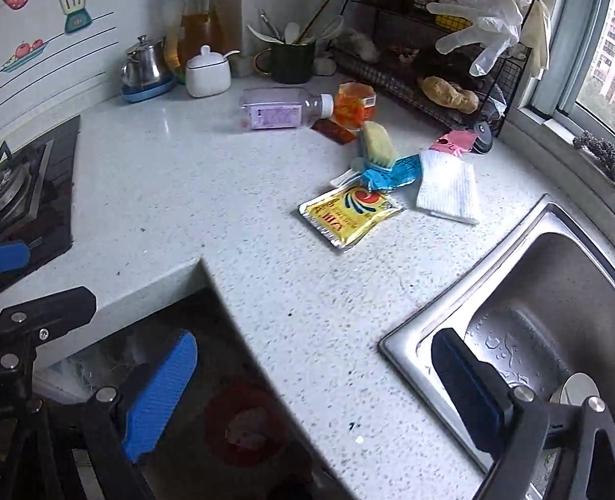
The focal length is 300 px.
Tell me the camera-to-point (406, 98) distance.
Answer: 45.5 centimeters
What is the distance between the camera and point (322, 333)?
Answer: 22.5 centimeters
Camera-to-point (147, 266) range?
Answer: 25.2 centimeters
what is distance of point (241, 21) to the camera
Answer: 44.6 centimeters
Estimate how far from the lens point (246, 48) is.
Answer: 49.6 centimeters
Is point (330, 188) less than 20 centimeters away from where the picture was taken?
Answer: No
